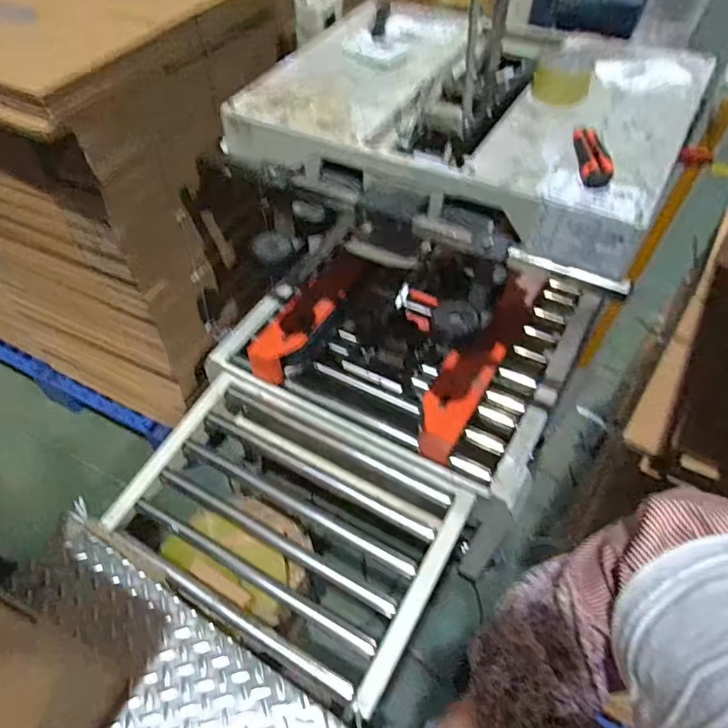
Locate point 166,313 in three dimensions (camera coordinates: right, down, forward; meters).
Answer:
(-0.449, -0.106, 1.154)

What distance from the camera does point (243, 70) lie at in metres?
1.110

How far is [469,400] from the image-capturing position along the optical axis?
1007 mm

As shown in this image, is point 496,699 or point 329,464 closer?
point 496,699

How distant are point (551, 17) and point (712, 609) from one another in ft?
4.057

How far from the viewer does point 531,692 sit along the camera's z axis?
304 millimetres

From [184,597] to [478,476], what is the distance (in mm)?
586

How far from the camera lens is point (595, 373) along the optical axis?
1.588 metres

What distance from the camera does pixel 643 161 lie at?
0.828 metres

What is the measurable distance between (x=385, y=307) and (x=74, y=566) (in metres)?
0.850

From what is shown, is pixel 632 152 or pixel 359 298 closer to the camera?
pixel 632 152

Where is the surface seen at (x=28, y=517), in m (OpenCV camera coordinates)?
(-1.005, 0.465, 1.433)

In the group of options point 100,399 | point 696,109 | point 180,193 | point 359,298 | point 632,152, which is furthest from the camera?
point 100,399

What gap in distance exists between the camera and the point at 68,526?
3.011 feet

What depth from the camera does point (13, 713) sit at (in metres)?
0.499

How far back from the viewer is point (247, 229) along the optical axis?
50.70 inches

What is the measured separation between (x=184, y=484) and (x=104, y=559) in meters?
0.200

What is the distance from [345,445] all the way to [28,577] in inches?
25.08

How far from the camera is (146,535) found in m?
1.046

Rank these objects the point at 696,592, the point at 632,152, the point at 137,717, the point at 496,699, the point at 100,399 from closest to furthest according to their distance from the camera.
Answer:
the point at 696,592, the point at 496,699, the point at 137,717, the point at 632,152, the point at 100,399

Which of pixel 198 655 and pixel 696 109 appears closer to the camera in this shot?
pixel 198 655

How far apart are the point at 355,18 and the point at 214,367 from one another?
77.7 centimetres

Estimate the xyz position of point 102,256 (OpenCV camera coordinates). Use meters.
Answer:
(-0.530, -0.208, 1.037)
